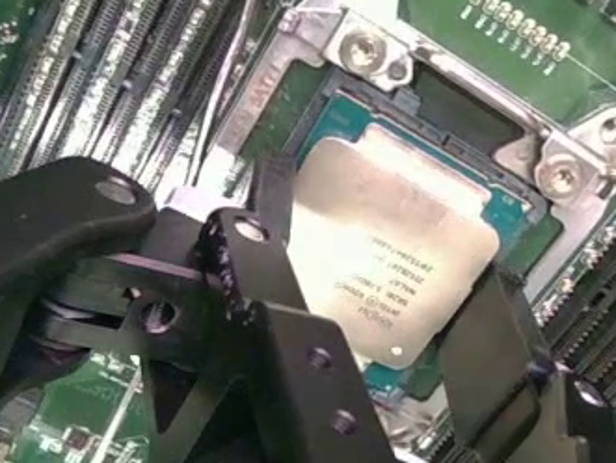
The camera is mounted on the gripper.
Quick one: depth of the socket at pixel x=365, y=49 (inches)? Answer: 5.5 in
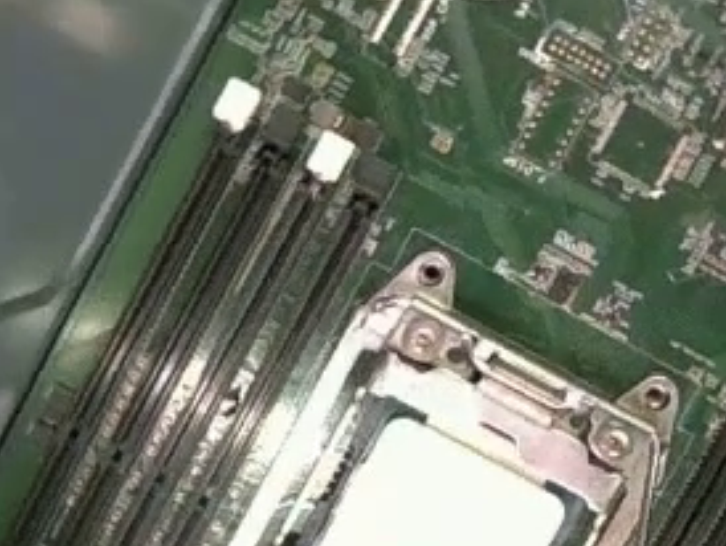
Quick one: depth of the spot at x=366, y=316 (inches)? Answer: 8.9 in
